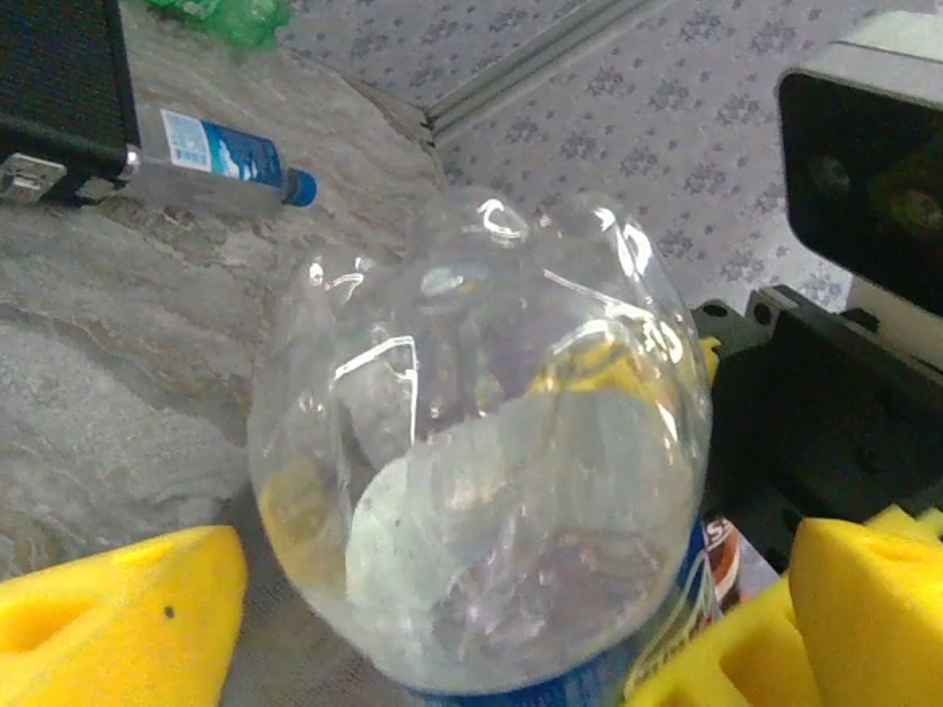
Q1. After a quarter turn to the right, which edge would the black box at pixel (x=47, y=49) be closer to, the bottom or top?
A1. top

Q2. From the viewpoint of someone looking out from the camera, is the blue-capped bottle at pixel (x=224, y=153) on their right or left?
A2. left

